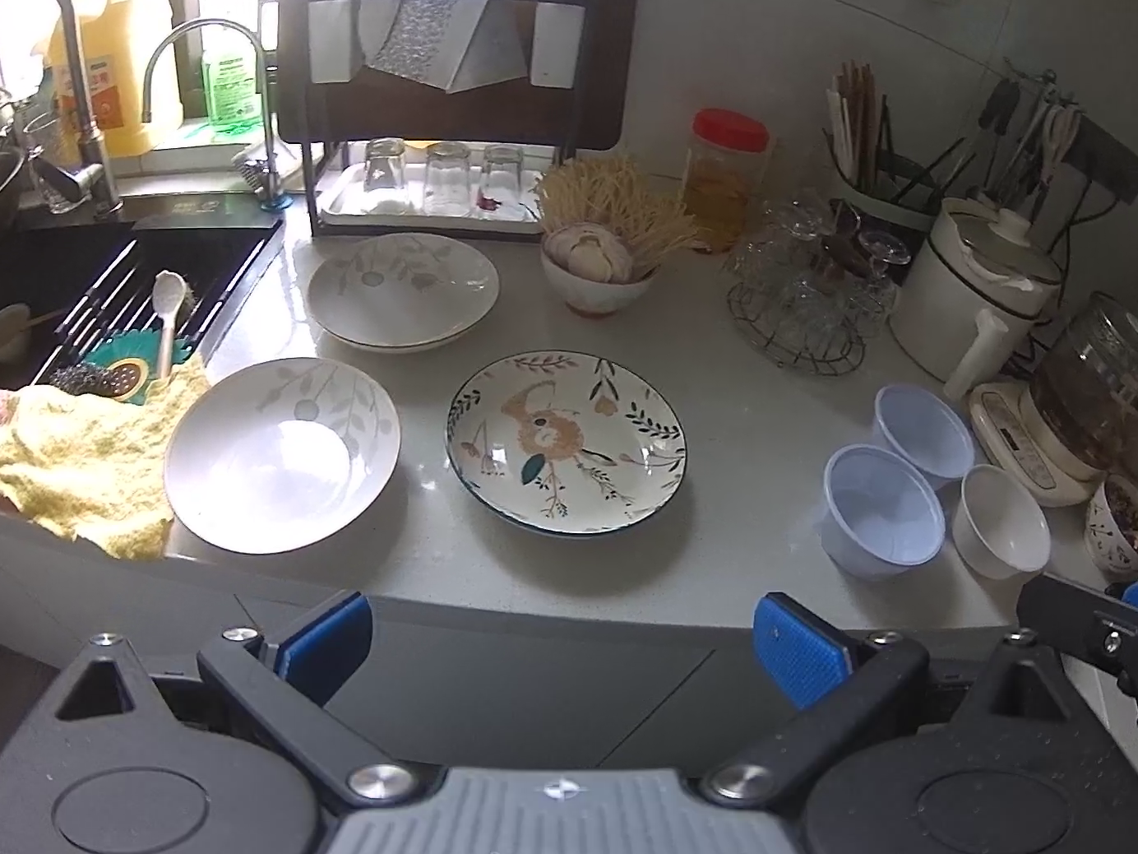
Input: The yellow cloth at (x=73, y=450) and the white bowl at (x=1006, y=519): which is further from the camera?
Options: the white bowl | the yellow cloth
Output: the white bowl
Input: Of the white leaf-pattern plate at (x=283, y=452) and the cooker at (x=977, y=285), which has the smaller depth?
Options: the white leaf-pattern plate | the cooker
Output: the white leaf-pattern plate
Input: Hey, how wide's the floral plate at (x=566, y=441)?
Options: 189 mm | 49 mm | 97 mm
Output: 189 mm
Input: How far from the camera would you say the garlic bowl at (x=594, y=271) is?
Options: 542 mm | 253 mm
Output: 542 mm
